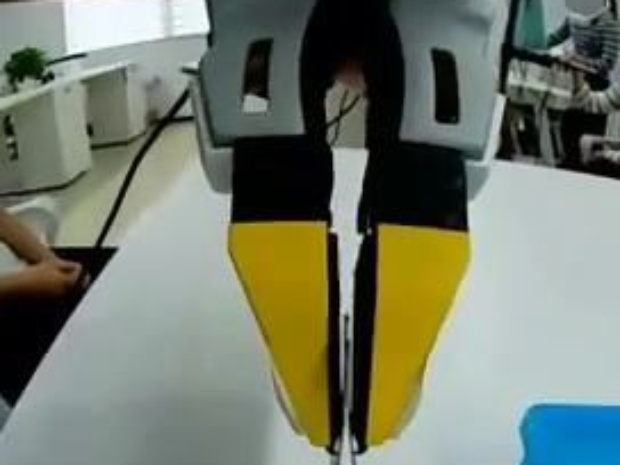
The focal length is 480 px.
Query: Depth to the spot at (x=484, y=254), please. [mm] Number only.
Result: 391
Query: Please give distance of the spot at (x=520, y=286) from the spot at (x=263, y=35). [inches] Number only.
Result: 11.6
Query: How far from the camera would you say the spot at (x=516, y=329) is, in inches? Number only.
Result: 11.5
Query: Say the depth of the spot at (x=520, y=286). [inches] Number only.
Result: 13.5
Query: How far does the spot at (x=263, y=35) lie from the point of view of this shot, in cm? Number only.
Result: 12.4
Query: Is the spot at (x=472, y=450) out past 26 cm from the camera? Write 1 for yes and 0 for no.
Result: 0
